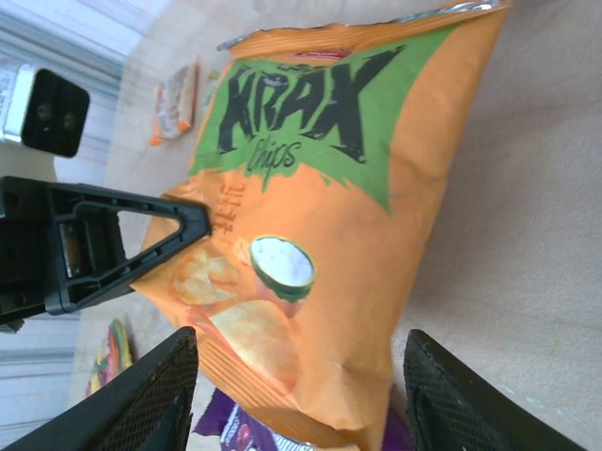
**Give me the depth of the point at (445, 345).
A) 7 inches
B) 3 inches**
A)

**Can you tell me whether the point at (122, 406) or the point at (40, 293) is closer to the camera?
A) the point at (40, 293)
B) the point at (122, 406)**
B)

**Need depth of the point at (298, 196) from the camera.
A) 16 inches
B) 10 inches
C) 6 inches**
C)

